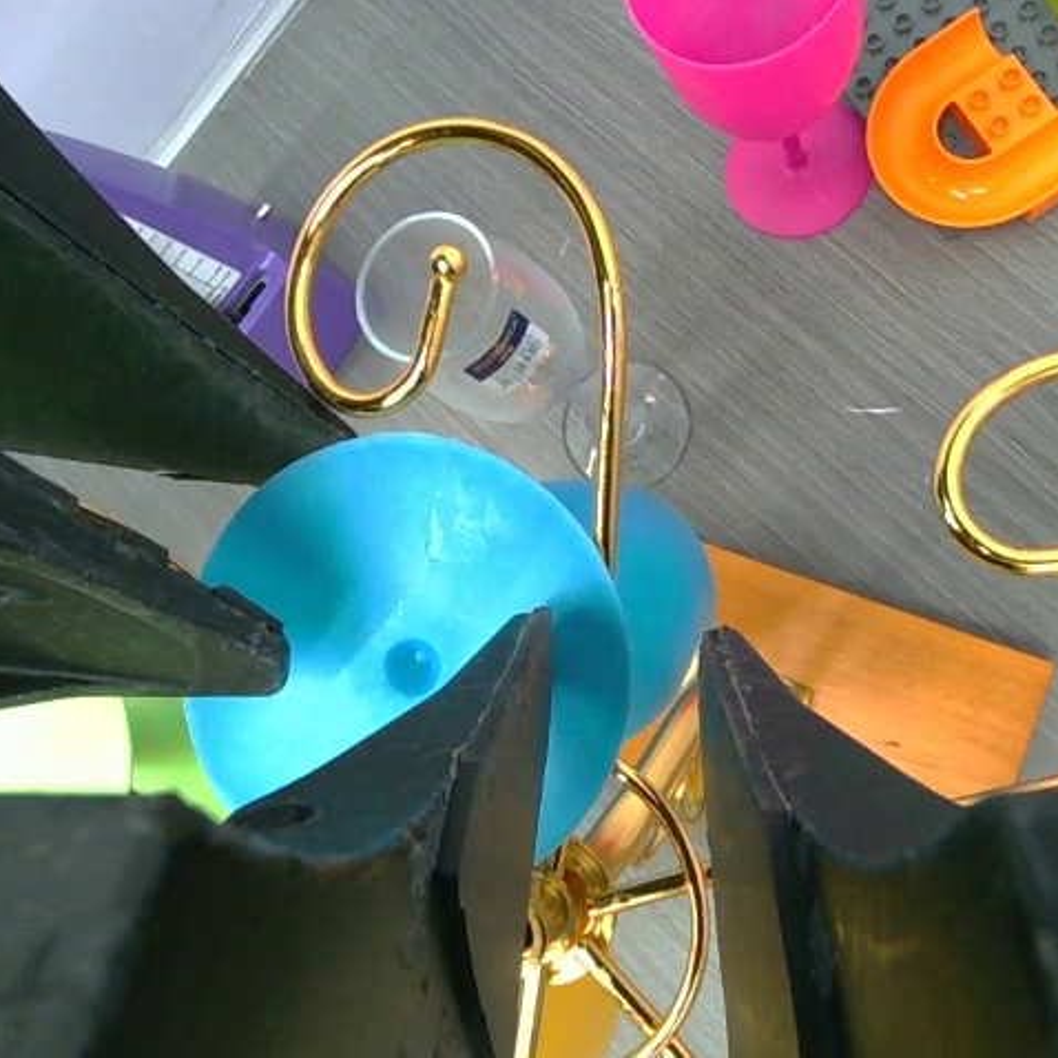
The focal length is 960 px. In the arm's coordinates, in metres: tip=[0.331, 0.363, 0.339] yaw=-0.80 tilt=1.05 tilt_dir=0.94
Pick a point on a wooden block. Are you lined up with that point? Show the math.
Wooden block: pixel (921, 687)
Spot straight below the gripper: (623, 638)
Offset right in the image ≈ 0.047 m
Offset up in the image ≈ -0.012 m
Image right, in the arm's axes = (cos(yaw), sin(yaw)) = (cos(-0.80), sin(-0.80)) = (0.697, -0.717)
Image up, in the arm's axes = (-sin(yaw), cos(yaw)) = (0.717, 0.697)
Move = offset right × image right + offset up × image up = 0.047 × (0.697, -0.717) + (-0.012) × (0.717, 0.697) = (0.024, -0.042) m
New position = tip + move = (0.331, 0.363) + (0.024, -0.042) = (0.355, 0.321) m
Length of the move = √(0.024² + (-0.042)²) = 0.048 m
Lined up (within 0.02 m)? 0.048 ≥ 0.02, so no
